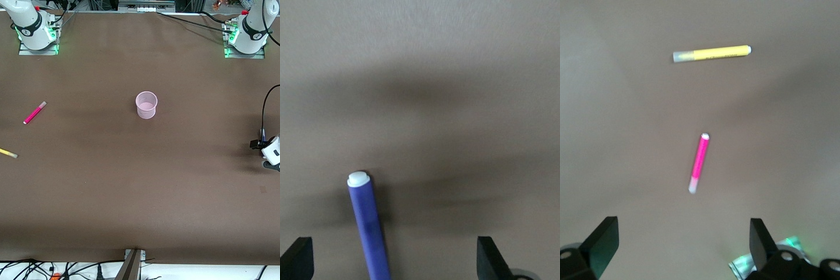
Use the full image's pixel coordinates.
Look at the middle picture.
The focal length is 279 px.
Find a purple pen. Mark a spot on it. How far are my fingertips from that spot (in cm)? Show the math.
Where the fingertips would meet: at (395, 243), depth: about 16.4 cm
Purple pen: at (369, 235), depth: about 19.7 cm
Ahead = object depth - fingertip depth = 19.7 - 16.4 = 3.3 cm
Right of the fingertips: about -2.0 cm
Down from the fingertips: about 0.7 cm
Distance = sqrt(ahead^2 + right^2 + down^2) = sqrt(3.3^2 + (-2.0)^2 + 0.7^2) = 3.9 cm
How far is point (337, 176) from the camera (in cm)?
19.3
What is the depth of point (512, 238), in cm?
20.8
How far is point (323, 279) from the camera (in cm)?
22.2
